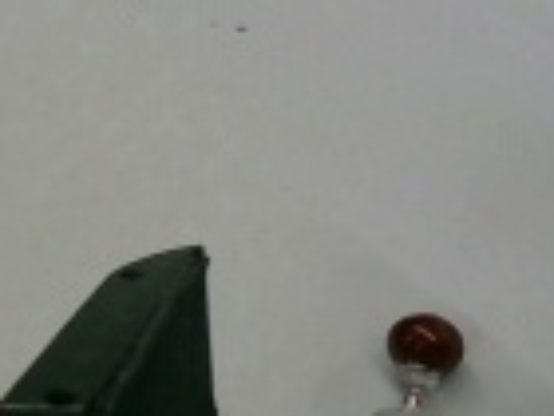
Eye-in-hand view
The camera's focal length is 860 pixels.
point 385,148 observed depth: 6.1 inches.
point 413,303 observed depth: 5.3 inches.
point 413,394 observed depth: 4.9 inches.
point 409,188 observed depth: 5.8 inches.
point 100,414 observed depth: 2.6 inches.
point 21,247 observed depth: 6.4 inches.
